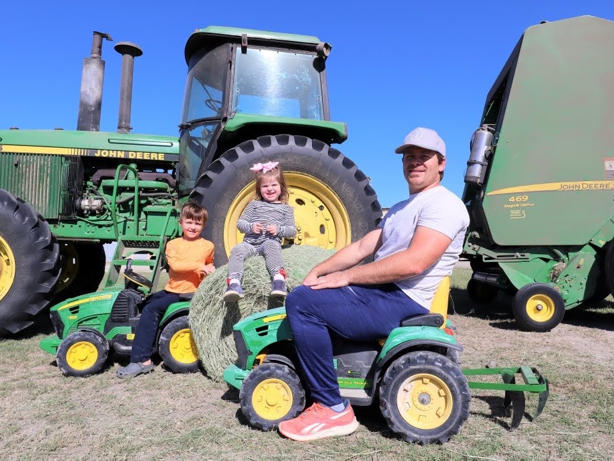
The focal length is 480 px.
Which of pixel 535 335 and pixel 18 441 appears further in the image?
pixel 535 335

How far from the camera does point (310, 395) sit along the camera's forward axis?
2434 millimetres

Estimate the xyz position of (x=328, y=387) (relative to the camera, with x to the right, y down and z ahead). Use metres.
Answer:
(0.10, 0.71, 2.17)

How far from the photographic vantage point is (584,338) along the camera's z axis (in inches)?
164

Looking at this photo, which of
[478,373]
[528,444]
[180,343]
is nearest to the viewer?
[528,444]

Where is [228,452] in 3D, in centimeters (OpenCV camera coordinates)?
(-33, 93, 204)

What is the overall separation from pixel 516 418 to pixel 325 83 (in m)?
3.59

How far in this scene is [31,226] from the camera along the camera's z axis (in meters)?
4.07

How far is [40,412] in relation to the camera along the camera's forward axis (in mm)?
2567

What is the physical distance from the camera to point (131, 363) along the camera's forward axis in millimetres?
3268

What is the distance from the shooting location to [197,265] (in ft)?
11.3

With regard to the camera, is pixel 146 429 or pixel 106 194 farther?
pixel 106 194

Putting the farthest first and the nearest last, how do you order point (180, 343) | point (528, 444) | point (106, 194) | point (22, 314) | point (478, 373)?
point (106, 194)
point (22, 314)
point (180, 343)
point (478, 373)
point (528, 444)

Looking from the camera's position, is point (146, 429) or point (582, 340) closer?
point (146, 429)

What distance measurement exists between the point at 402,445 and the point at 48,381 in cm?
229

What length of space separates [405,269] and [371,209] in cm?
201

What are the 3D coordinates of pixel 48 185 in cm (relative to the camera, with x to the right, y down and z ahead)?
(-260, -46, 498)

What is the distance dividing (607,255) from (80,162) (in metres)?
5.41

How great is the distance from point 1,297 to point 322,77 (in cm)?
345

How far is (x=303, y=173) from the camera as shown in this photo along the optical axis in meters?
4.05

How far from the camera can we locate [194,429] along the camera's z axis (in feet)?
7.49

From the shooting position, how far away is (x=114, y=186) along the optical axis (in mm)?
4807

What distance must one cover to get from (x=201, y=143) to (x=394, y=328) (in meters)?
3.19
